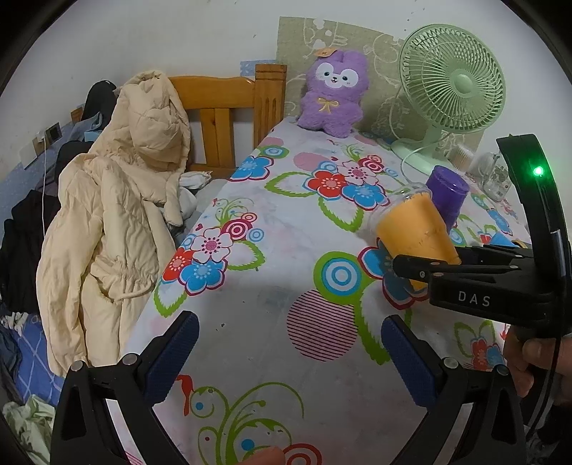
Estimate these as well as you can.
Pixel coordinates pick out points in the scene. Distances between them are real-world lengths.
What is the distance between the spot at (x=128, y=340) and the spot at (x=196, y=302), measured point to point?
About 72 mm apart.
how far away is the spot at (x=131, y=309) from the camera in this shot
Around 218 mm.
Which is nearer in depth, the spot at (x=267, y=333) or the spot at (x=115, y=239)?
It looks like the spot at (x=267, y=333) is nearer.
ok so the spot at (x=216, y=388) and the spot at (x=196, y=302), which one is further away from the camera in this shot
The spot at (x=196, y=302) is farther.
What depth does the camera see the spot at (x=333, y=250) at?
The spot at (x=333, y=250) sits about 216 mm away.
